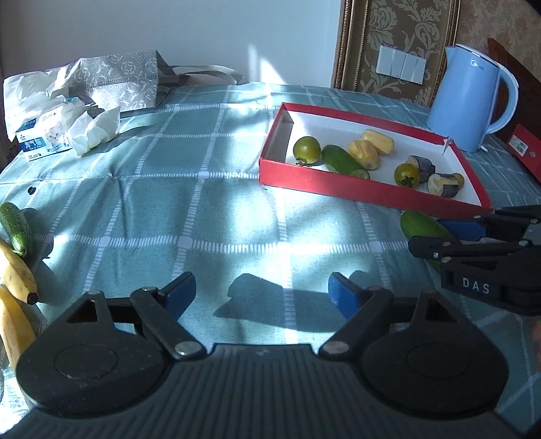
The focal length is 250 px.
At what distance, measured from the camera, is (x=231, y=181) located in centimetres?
28.7

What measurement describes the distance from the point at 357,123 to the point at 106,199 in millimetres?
391

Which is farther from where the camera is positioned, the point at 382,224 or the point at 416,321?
the point at 382,224

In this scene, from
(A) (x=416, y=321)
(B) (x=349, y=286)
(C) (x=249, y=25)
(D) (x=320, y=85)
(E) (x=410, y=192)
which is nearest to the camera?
(A) (x=416, y=321)

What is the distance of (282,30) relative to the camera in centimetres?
58.5

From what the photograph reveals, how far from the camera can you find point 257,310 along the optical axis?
0.596 feet

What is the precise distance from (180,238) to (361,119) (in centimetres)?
33.9

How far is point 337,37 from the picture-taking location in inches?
20.93

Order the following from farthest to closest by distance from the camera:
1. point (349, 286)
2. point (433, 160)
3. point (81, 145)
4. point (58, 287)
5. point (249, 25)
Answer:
point (249, 25) > point (433, 160) > point (81, 145) > point (58, 287) > point (349, 286)

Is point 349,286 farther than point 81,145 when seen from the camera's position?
No

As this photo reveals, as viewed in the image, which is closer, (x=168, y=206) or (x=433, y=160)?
(x=168, y=206)

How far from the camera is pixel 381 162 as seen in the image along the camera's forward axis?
329mm

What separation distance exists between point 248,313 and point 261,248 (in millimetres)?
63

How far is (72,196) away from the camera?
261 mm

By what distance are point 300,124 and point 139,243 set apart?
31.4 centimetres

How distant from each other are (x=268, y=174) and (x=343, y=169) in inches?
3.25

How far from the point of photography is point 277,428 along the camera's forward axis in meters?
0.04

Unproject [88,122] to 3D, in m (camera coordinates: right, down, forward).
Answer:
(-0.266, -0.141, 0.302)

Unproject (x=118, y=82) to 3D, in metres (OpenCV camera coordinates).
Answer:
(-0.288, -0.265, 0.396)

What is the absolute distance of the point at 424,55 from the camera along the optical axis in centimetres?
54.2

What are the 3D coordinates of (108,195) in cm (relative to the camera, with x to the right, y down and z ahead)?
(-18.6, -2.3, 26.3)

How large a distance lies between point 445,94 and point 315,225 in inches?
18.67

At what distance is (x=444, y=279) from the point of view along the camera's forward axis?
0.13 metres
